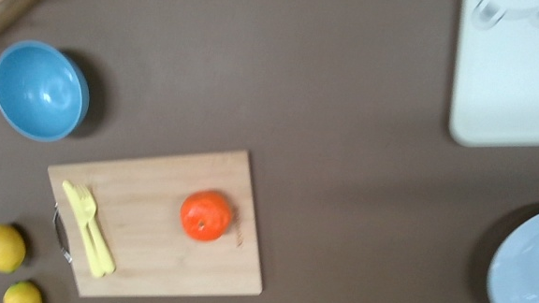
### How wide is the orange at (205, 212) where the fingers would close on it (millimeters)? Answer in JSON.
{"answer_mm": 73}

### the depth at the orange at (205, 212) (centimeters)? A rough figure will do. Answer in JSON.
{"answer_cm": 52}

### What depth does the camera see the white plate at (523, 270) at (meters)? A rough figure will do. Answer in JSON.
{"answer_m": 0.54}

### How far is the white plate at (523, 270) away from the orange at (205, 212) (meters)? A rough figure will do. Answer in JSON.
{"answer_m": 0.48}

